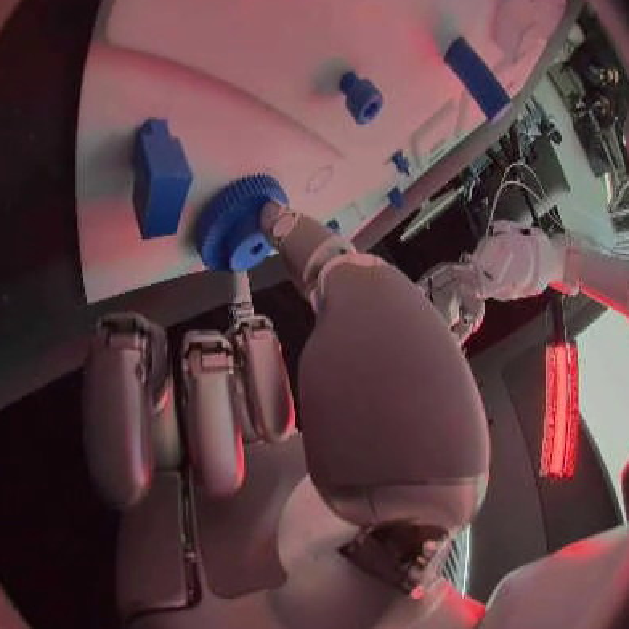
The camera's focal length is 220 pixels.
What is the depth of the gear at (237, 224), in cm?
11.3
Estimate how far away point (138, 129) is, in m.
0.049
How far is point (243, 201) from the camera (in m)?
0.104
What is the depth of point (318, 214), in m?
0.212
